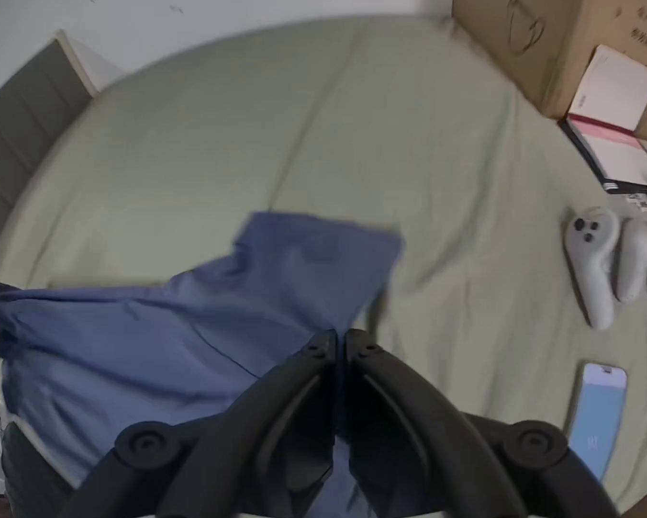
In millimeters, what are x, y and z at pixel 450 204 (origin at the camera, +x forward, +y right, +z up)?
(260, 133, 54)

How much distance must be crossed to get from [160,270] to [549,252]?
42.6 cm

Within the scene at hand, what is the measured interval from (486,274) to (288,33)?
76.6 cm

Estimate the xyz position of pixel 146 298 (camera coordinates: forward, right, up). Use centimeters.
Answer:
(26.0, -19.4, -4.9)

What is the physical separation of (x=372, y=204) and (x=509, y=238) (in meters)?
0.150

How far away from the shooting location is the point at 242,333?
229 millimetres

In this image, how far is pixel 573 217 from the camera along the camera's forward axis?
229 millimetres

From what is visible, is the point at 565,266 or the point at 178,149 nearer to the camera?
the point at 565,266

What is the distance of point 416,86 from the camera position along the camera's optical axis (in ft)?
1.194

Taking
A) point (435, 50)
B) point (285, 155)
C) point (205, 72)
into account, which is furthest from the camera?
point (205, 72)

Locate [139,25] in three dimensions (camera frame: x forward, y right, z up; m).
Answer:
(0.582, -0.702, 0.810)

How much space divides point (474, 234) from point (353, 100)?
270mm

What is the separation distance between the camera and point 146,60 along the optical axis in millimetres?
721

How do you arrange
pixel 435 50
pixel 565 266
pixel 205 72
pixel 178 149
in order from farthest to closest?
pixel 205 72 > pixel 435 50 > pixel 178 149 > pixel 565 266

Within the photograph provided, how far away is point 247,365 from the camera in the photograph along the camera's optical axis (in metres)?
0.221

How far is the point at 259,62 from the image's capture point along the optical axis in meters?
0.487

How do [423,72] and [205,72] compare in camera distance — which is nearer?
[423,72]

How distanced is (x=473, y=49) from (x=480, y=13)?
0.133m

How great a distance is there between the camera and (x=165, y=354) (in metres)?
0.234

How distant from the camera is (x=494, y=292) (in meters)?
0.216

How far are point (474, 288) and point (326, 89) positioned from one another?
1.225 ft

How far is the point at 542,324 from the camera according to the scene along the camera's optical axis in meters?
0.194

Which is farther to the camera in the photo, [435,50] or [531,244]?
[435,50]
